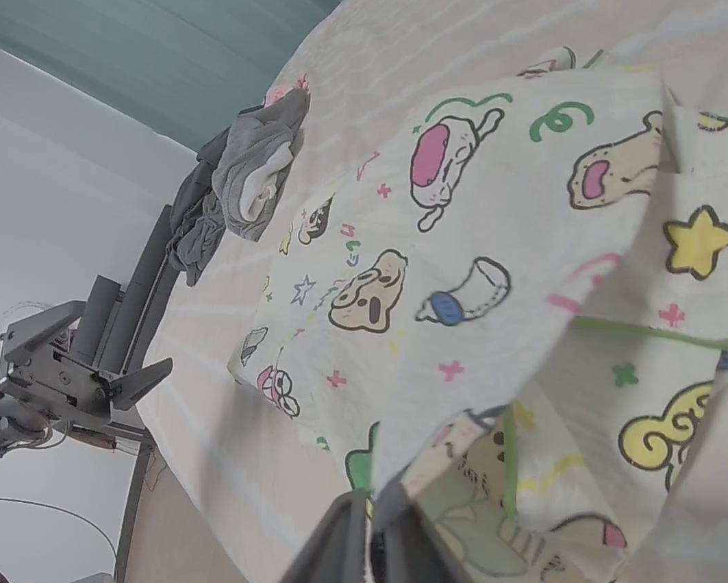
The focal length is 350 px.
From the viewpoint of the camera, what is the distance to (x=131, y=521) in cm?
184.9

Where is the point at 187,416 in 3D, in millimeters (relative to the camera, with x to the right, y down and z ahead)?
(-242, 169, 436)

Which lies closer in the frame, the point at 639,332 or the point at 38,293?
the point at 639,332

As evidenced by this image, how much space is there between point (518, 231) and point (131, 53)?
2.395 metres

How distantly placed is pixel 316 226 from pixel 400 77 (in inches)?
9.66

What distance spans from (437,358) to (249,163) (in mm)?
497

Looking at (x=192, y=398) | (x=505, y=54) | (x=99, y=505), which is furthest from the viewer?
(x=99, y=505)

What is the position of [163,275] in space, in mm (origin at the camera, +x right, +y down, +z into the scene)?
(-1316, -116, 2138)

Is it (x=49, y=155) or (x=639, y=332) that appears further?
(x=49, y=155)

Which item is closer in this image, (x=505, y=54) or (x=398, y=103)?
(x=505, y=54)

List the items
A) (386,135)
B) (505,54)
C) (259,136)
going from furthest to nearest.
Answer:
(259,136)
(386,135)
(505,54)

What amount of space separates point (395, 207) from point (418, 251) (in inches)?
1.10

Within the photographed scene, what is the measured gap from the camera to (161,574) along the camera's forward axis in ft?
4.341

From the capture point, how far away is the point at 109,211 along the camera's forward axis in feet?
6.639

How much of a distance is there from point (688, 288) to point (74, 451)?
8.843 feet

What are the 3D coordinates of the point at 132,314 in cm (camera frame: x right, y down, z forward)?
(-145.3, 13.6, 198.0)

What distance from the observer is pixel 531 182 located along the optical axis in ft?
0.337

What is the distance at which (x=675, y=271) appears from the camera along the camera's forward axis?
0.078 m

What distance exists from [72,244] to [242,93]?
57.06 inches

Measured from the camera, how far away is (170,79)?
174.7cm

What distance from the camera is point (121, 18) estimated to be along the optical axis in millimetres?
1350

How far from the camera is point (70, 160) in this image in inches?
71.96

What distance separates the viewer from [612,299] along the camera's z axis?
0.090 meters
